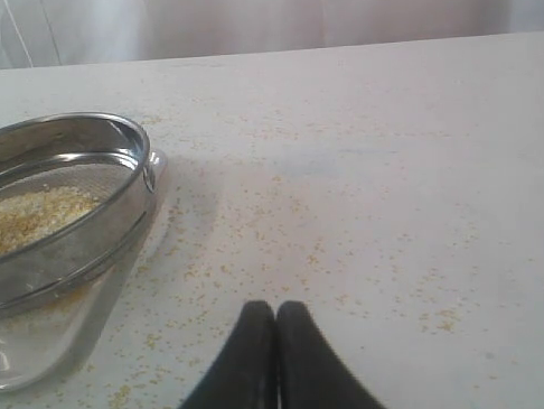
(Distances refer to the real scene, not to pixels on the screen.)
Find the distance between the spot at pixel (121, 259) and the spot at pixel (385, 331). 19.0 centimetres
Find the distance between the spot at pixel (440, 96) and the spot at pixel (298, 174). 18.8 centimetres
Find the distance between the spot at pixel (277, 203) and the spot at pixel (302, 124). 13.2 centimetres
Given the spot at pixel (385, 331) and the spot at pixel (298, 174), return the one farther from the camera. the spot at pixel (298, 174)
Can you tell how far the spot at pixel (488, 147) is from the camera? 46.7 centimetres
